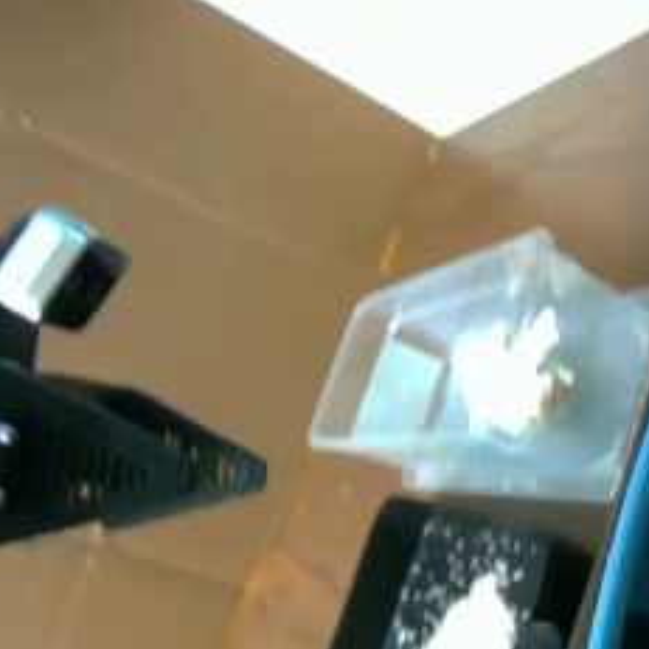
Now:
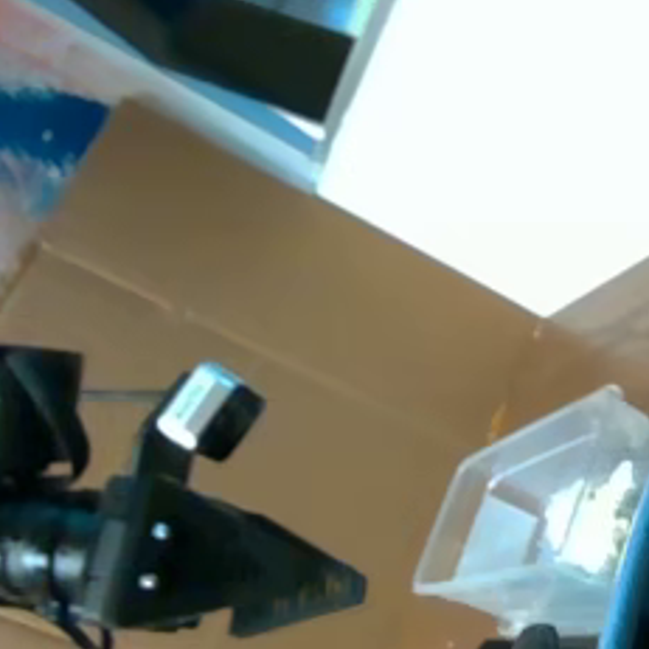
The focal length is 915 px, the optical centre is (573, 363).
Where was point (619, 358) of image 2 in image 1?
[531, 186]
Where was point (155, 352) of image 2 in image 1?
out of view
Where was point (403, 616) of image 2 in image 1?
[297, 465]
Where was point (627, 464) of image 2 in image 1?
[550, 312]
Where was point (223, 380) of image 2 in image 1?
[72, 234]
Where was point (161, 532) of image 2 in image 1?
[3, 435]
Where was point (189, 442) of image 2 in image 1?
[32, 311]
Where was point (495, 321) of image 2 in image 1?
[386, 139]
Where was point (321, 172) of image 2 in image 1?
out of view
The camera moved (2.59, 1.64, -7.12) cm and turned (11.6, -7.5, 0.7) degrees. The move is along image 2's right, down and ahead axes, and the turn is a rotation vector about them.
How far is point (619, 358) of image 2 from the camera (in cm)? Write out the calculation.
Match in image 1: (531, 186)
Lens distortion: small
Corrected for the turn = (531, 186) rotated by (-11.6, 7.5, -0.7) degrees = (650, 373)
Shift in x = 650 − 619 = 31 px
Pixels from centre = 650 − 573 = 77 px
Depth = (focal length × move right − pixels from centre × move ahead) / shift = (915 × 2.59 − 77 × (-7.12)) / 31 = (2369.85 − (-548.24)) / 31 = 2918.09 / 31 = 94.1 cm
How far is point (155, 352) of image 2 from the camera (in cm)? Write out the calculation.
Match in image 1: out of view, so can't triangulate
Depth by eye ≈ 106.5 cm
